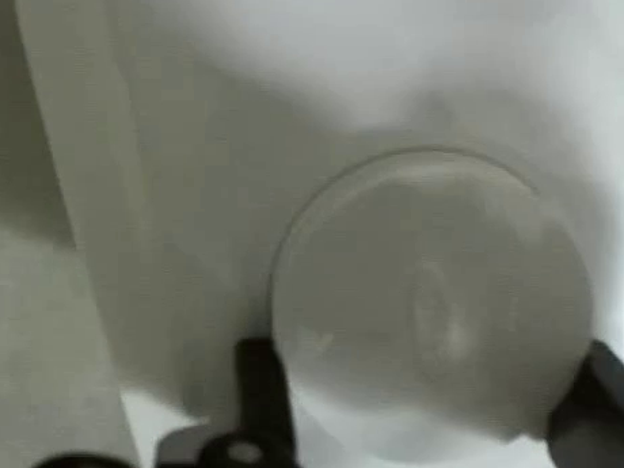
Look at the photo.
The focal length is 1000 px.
Operator: I'd like the distance from the camera to the surface at (90, 372). Use centimeters.
Robot: About 35.4 centimetres from the camera.
Operator: Need to know if the surface at (45, 399) is further from the camera than the surface at (290, 48). (Y/N)
Robot: Y.
Operator: Checking: how far is the surface at (216, 134) from my camera right now, in centimeters?
Robot: That's 16.2 centimetres.
